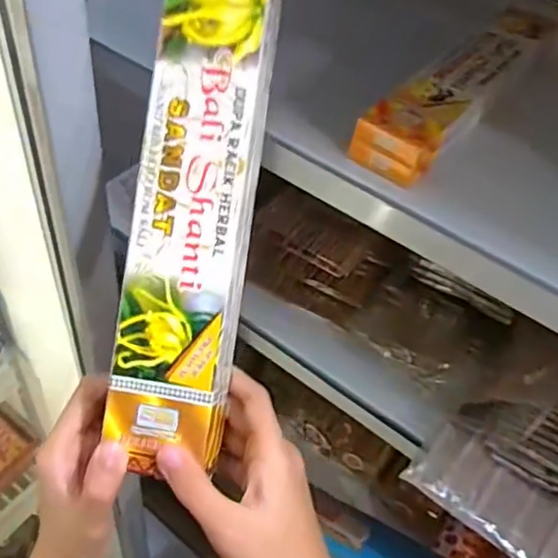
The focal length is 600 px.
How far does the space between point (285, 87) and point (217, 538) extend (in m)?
0.736

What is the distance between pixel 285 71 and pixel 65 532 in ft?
2.420

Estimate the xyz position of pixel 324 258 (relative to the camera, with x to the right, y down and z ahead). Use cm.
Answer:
(4.7, -2.2, 66.0)

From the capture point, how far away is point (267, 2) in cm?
31.4

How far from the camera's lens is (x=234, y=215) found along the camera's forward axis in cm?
30.9

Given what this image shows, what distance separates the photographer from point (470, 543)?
31.58 inches

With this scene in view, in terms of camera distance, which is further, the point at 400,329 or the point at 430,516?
the point at 430,516

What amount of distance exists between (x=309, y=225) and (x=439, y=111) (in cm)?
22.5

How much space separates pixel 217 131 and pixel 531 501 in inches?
18.42

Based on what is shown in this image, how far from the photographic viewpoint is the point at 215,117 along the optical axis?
12.27 inches

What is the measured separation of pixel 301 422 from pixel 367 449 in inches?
4.47

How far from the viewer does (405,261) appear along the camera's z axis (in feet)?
2.290

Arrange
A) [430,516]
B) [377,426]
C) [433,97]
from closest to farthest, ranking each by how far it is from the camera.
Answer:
[433,97]
[377,426]
[430,516]

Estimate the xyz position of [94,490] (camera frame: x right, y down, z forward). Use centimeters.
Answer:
(-9.3, 10.6, 29.2)

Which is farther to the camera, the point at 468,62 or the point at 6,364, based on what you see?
the point at 6,364

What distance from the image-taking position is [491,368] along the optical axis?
2.042 ft

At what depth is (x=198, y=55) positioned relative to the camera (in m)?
0.315

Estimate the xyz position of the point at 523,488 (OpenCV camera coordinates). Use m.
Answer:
(0.226, 0.195, 0.582)

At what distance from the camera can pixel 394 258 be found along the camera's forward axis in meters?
0.703

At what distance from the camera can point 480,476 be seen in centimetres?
57.8

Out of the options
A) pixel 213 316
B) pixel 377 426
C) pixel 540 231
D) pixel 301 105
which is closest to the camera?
pixel 213 316

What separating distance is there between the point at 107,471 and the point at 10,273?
36.6cm

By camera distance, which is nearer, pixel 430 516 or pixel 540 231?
pixel 540 231
